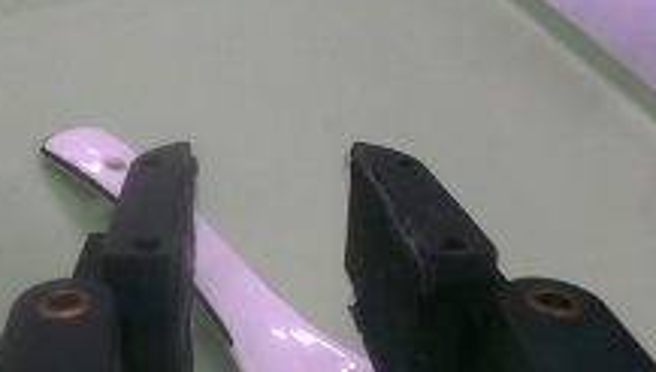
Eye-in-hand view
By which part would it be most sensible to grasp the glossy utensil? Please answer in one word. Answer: Handle
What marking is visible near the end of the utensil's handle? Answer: There is a small round hole near the end of the handle.
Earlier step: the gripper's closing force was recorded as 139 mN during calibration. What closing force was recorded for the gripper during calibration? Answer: The recorded closing force was 139 mN.
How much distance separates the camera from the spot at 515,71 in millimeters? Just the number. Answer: 314
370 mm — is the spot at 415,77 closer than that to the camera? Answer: Yes
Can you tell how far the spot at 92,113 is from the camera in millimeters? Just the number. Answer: 170
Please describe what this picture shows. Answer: The picture shows two black gripper fingers held open above a glossy, pale pinkish-white spoon with a dark edge, which is lying on a plain greyish-green surface.
